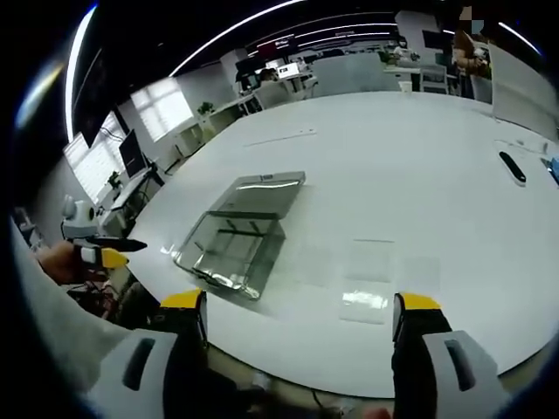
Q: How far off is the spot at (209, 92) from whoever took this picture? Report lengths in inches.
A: about 166.9in
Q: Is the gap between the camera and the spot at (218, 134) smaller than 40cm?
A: no
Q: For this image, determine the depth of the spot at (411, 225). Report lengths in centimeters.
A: about 22.0cm
